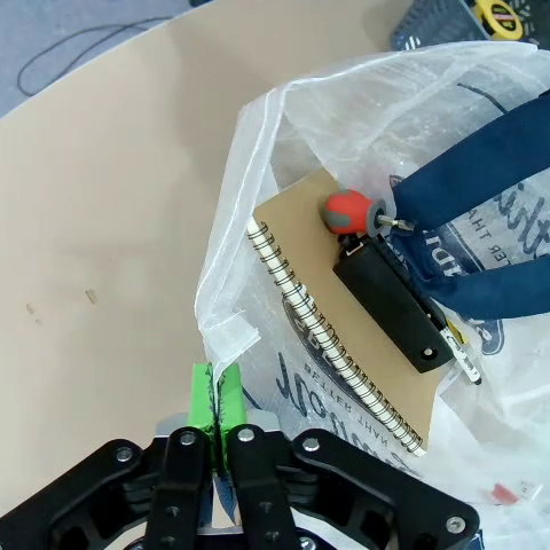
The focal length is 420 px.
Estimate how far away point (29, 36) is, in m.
1.15
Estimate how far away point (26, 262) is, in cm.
33.5
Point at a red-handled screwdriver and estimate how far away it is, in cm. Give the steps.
Position in the image: (350, 212)
Endpoints: (366, 234), (369, 198)
Size in pixels = sqrt((369 - 366)^2 + (234 - 198)^2) = 36 px
Actual size: about 2.3 cm
Depth = focal length * actual size / size in pixels = 420 * 2.3 / 36 = 26.8 cm
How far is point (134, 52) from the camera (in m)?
0.33
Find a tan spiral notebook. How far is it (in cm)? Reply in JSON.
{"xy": [289, 235], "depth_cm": 24.5}
